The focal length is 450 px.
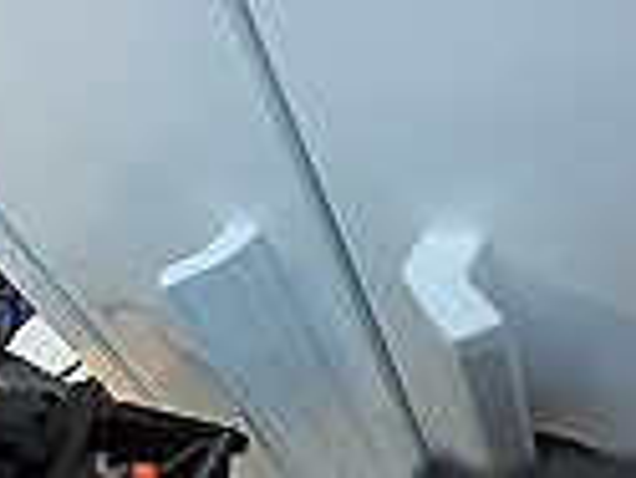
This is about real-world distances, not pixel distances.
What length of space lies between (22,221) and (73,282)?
0.053 meters

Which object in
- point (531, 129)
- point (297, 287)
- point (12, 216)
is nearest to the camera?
point (531, 129)

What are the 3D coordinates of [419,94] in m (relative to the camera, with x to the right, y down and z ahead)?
(0.019, -0.028, 0.086)

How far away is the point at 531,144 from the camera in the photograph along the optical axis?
0.265 feet

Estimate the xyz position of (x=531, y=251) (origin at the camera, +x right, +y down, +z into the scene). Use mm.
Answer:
(43, 3, 92)

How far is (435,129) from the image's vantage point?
89 mm

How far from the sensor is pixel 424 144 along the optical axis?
0.092m

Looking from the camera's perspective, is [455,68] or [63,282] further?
[63,282]

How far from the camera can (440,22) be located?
0.077 metres

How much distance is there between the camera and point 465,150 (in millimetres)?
88

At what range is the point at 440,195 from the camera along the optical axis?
0.098 meters

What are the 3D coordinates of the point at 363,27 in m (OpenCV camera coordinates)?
(0.009, -0.040, 0.084)

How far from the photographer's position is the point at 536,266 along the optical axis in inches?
3.68

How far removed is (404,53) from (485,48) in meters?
0.015

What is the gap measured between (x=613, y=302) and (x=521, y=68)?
5.1 cm

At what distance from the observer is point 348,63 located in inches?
3.55

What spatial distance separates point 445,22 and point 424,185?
33 mm

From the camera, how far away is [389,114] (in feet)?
0.303

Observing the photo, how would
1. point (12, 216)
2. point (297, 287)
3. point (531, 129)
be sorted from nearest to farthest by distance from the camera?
1. point (531, 129)
2. point (297, 287)
3. point (12, 216)

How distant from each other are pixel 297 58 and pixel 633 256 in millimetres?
76

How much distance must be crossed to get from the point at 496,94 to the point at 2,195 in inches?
12.21

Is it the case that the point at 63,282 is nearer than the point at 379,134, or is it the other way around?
the point at 379,134

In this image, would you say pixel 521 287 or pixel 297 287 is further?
pixel 297 287
